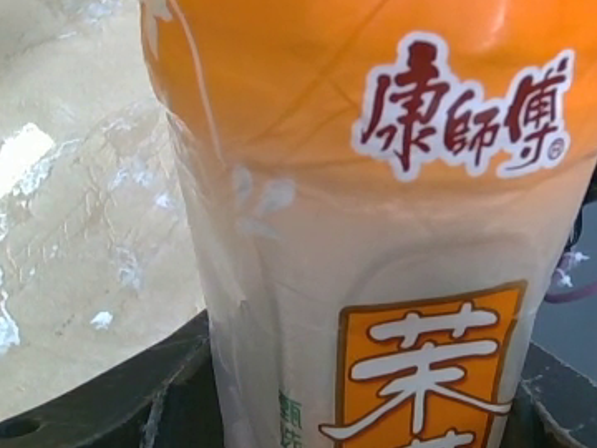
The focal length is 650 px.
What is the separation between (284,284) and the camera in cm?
7.3

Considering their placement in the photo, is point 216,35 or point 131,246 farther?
point 131,246

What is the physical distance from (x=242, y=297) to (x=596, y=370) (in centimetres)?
54.7

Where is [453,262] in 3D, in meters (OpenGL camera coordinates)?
(0.016, -0.004, -0.067)

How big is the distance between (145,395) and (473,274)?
0.05m

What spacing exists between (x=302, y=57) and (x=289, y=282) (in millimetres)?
26

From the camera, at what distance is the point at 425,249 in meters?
0.07

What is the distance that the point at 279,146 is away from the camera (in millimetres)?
63

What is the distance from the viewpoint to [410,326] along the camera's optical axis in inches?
2.84

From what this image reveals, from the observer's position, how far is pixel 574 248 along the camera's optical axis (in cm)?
57.8

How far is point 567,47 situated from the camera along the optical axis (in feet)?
0.19

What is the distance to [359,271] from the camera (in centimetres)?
6.8

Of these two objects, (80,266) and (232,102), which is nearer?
(232,102)

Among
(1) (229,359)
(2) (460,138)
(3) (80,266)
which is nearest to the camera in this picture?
(2) (460,138)

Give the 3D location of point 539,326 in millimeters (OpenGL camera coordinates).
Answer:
(201, -86, -521)

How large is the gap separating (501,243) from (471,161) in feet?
0.04

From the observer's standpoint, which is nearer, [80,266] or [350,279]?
[350,279]

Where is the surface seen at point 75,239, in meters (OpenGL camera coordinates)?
(-0.117, -0.008, -0.365)

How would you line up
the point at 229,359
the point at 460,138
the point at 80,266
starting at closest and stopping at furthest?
the point at 460,138 < the point at 229,359 < the point at 80,266

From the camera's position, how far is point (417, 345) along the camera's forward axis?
2.91 inches

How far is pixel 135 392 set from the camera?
0.09 metres
